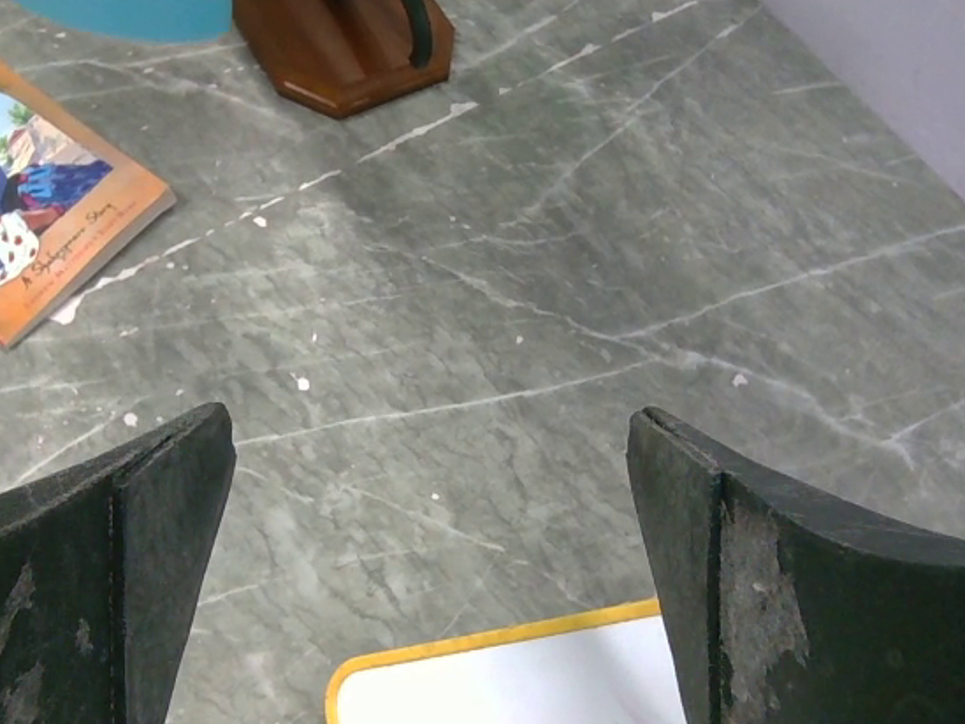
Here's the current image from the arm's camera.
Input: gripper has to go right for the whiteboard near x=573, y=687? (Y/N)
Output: Y
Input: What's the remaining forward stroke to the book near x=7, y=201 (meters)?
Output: 0.240m
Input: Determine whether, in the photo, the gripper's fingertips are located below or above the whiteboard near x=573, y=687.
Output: Above
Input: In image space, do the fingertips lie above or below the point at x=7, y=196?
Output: Below
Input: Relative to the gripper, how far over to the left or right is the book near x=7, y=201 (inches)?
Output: Left by 10.5in
